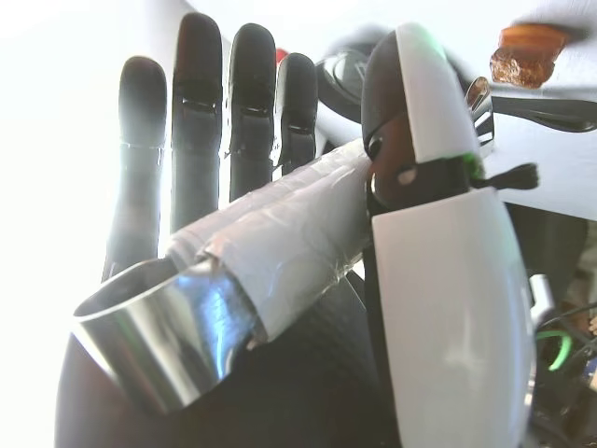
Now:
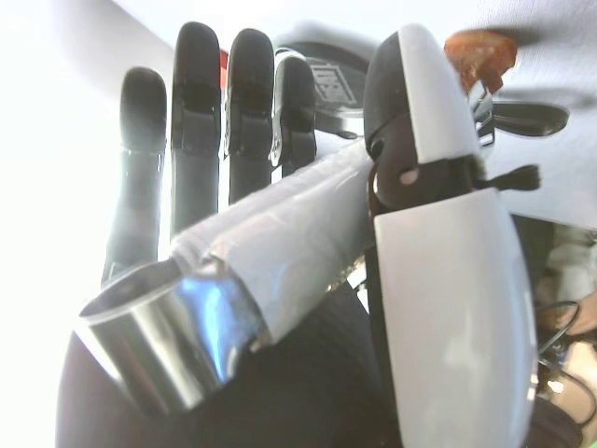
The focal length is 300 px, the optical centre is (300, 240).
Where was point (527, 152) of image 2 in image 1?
[566, 147]
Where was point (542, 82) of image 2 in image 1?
[586, 80]
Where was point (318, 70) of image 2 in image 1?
hidden
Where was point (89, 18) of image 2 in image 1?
[162, 18]
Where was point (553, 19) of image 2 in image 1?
out of view
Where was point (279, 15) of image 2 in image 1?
[341, 17]
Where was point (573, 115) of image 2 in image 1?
out of view
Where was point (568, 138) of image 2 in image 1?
out of view
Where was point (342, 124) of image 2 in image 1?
hidden
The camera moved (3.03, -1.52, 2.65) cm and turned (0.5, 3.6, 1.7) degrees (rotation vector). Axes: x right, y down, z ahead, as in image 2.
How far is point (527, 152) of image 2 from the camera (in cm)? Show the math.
Same point in image 1: (566, 147)
Lens distortion: too large to triangulate
Depth by eye ~ 31.6 cm
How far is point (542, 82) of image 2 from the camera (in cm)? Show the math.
Same point in image 1: (586, 80)
Lens distortion: too large to triangulate
Depth by eye ~ 20.8 cm
